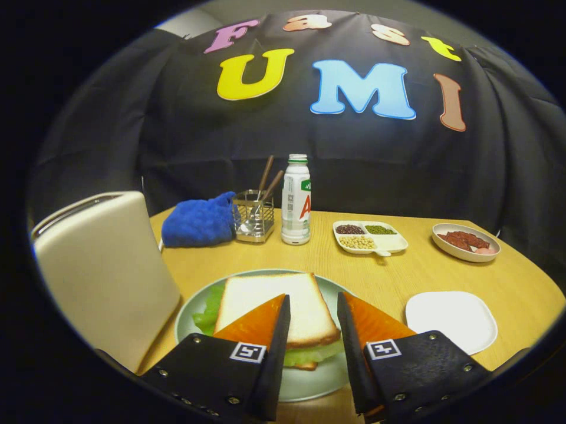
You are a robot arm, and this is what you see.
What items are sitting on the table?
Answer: Sandwich on a plate, bottle, cloth, utensil holder, divided dish, bowl, small plate, pale upright object
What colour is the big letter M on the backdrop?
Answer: The big letter M is light blue.
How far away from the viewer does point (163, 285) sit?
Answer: 18.2 cm
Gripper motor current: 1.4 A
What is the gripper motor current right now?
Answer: The gripper motor current is 1.4 A.
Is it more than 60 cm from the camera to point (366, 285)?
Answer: no
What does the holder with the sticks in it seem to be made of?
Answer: The holder seems to be made of metal.
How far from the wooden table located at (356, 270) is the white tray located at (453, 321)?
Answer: 19.3 cm
